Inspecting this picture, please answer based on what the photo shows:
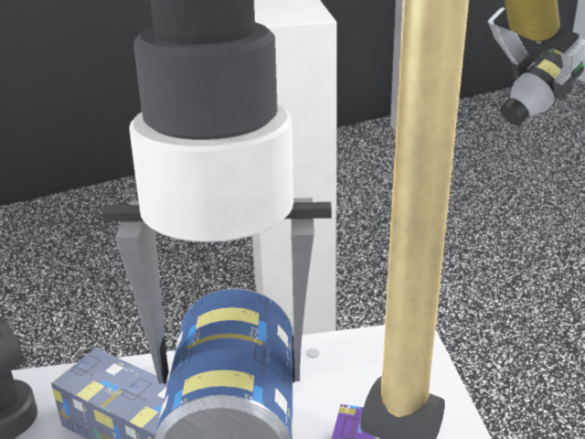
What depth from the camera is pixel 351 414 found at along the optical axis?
2.761ft

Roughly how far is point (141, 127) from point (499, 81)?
3849 mm

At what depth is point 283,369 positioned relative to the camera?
1.389 ft

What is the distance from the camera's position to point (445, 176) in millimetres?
524

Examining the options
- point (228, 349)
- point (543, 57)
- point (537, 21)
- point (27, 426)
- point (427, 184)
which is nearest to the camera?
point (228, 349)

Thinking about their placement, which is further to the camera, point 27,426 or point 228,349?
point 27,426

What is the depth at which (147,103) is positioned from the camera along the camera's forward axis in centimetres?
33.7

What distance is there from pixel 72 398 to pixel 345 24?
278.4 centimetres

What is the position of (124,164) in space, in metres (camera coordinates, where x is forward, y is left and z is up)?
(3.170, 0.724, 0.239)

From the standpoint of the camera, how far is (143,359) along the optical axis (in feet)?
3.254

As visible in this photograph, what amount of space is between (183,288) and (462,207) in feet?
3.789

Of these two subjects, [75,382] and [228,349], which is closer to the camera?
[228,349]

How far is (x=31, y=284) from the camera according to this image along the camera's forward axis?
8.256 ft

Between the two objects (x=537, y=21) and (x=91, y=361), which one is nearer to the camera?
(x=537, y=21)

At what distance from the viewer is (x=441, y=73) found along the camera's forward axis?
18.94 inches

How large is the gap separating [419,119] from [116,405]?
0.510 meters

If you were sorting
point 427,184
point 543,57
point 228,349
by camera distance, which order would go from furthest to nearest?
point 543,57 > point 427,184 > point 228,349

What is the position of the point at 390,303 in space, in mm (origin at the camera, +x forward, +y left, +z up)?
(585, -78, -67)

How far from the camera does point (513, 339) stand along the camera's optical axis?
2199 mm

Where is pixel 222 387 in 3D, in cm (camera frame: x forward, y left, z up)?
(38.2, 3.6, -8.7)

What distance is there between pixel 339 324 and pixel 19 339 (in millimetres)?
989

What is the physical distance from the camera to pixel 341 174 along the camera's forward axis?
3.167 metres

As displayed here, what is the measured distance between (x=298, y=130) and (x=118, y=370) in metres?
1.112
